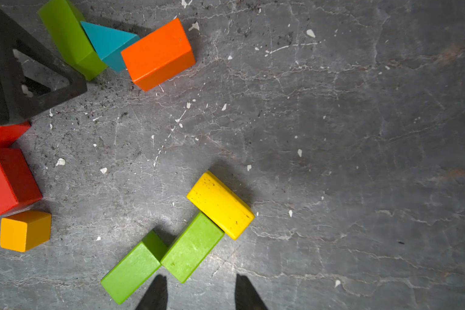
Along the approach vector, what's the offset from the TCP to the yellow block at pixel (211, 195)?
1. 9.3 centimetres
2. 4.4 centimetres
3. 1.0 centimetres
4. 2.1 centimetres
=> 1. 9.3 centimetres
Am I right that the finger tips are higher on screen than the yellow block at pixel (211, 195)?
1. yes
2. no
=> 2. no
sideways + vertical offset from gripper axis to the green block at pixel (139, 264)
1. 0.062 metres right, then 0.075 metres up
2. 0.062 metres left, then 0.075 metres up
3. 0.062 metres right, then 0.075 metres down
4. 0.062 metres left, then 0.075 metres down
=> 4. 0.062 metres left, then 0.075 metres down
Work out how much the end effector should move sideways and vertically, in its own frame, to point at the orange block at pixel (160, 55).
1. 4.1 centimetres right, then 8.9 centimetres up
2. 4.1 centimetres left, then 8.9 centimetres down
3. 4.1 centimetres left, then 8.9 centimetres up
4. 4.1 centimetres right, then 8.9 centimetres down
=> 3. 4.1 centimetres left, then 8.9 centimetres up
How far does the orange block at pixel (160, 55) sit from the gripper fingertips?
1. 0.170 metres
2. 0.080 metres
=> 1. 0.170 metres
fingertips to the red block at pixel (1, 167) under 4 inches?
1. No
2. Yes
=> 1. No
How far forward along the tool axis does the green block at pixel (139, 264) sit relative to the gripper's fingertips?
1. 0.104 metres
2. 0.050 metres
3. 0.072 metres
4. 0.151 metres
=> 3. 0.072 metres
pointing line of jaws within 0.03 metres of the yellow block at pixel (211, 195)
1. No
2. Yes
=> 2. Yes
